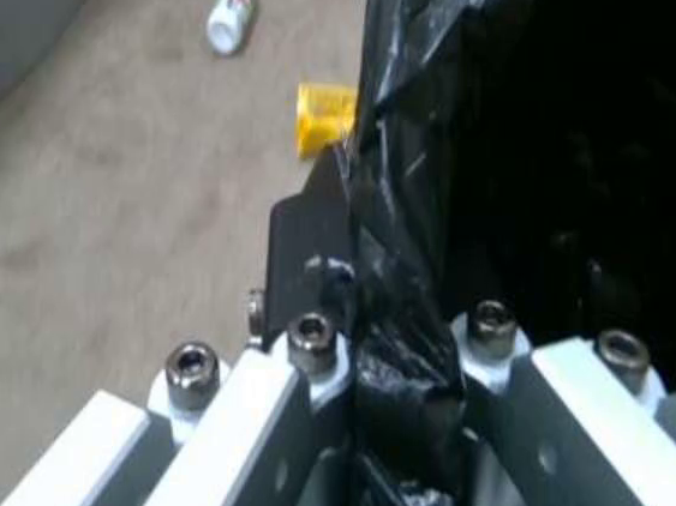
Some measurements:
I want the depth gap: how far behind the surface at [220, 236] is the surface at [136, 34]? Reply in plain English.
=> By about 20.6 cm.
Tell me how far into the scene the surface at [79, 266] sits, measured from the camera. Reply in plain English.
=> It's about 57.9 cm away.
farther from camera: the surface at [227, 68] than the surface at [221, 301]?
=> Yes
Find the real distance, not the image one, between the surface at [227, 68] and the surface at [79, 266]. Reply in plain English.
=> I'd say 28.9 cm.
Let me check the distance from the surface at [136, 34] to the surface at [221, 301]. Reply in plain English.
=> It comes to 41.1 cm.
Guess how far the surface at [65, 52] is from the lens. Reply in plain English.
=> I'd say 78.7 cm.
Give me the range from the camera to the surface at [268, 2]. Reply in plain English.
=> 84.5 cm, roughly.
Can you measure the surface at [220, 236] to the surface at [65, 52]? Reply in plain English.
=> Close to 38.3 cm.
